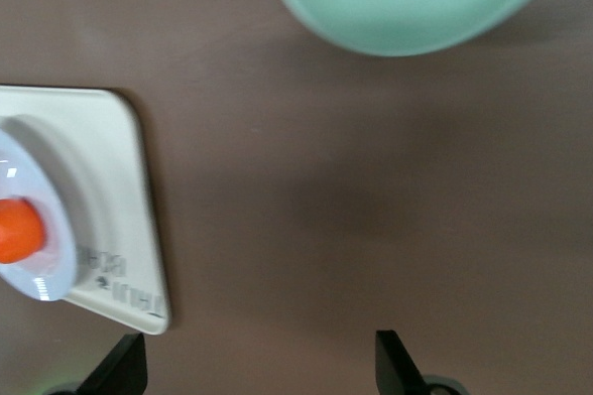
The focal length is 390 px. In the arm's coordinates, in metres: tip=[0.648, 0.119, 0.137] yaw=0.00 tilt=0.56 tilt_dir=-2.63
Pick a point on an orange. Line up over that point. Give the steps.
Orange: pixel (6, 228)
Spot straight below the gripper: (365, 214)
Gap right in the image ≈ -0.387 m
Gap up in the image ≈ -0.074 m
Image right, in the arm's axes = (cos(yaw), sin(yaw)) = (cos(0.00), sin(0.00)) = (1.000, 0.000)
Image up, in the arm's axes = (-sin(yaw), cos(yaw)) = (0.000, 1.000)
Move = gap right · image right + gap up · image up = -0.387 · (1.000, 0.000) + (-0.074) · (0.000, 1.000) = (-0.387, -0.074) m
Goal = tip + move = (0.648, 0.119) + (-0.387, -0.074) = (0.261, 0.045) m
Distance to move = √((-0.387)² + (-0.074)²) = 0.394 m
Already lined up (within 0.02 m)? 0.394 ≥ 0.02, so no
